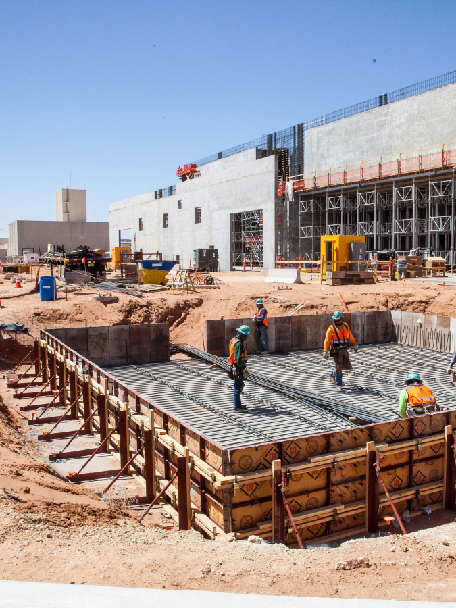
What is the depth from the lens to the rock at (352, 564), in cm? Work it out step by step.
Edge pixels: (335, 565), (369, 561)
True span across the view ~ 28.7 cm
Span in pixels = sqrt((369 - 335)**2 + (565 - 561)**2) = 34 px
Focal length ~ 560 px
Depth = focal length * true span / span in pixels = 560 * 28.7 / 34 = 472.7 cm
